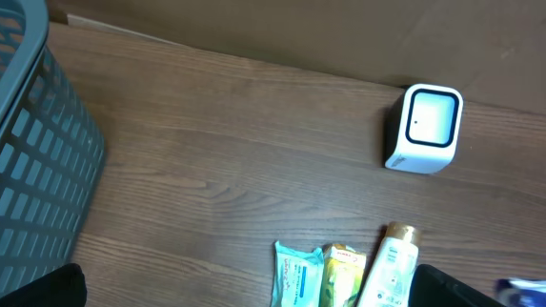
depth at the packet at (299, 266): 44.6 cm
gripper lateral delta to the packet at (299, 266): 8.3 cm right
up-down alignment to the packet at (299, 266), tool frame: 24.5 cm down
